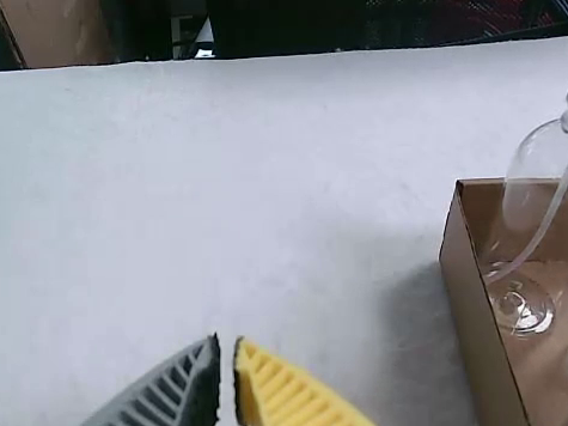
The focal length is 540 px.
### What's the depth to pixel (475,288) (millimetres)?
222 millimetres.

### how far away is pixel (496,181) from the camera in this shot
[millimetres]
244 millimetres.

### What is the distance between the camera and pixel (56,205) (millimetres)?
331 millimetres.

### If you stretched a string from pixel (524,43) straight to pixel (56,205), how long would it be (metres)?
0.377 metres.

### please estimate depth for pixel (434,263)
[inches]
11.2 inches.

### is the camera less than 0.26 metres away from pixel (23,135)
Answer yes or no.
No.

